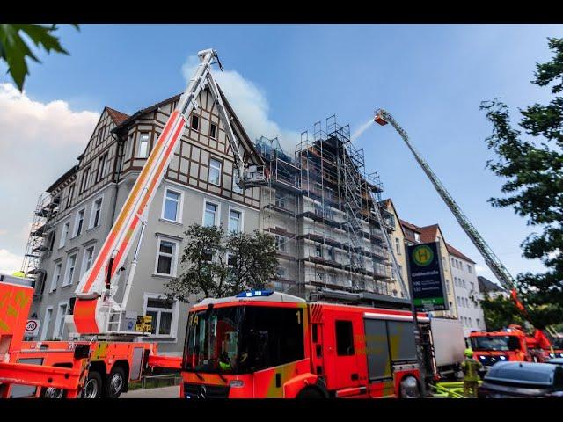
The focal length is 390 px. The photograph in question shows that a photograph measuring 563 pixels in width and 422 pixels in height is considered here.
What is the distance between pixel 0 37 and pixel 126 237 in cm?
1252

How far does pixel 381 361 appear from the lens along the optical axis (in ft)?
33.8

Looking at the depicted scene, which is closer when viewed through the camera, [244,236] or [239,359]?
[239,359]

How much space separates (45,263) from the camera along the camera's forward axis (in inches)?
1195

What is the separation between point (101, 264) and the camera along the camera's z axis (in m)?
11.9

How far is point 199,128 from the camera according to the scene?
25594 mm

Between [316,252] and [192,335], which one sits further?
[316,252]

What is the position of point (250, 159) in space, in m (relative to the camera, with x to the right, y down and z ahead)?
(-2.36, -3.89, 29.44)

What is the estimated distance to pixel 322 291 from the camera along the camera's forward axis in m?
10.1

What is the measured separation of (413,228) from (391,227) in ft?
34.1

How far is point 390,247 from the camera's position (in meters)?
32.6

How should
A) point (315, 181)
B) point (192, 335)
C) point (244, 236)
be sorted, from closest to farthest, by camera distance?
point (192, 335) → point (244, 236) → point (315, 181)

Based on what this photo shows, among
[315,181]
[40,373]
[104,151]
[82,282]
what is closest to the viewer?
[40,373]

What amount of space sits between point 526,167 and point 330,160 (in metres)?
27.3

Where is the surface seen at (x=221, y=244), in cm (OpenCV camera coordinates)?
(-331, 186, 2139)

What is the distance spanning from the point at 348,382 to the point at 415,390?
3230 mm

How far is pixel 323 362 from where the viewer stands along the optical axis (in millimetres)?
8719

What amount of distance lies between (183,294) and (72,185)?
16.8 m

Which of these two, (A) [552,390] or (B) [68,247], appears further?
(B) [68,247]

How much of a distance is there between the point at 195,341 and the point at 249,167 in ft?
58.0

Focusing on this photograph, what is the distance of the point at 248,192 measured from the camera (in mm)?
27828

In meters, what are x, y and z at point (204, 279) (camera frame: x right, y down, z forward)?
(-3.73, 3.30, 18.89)

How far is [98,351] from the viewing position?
11211 mm
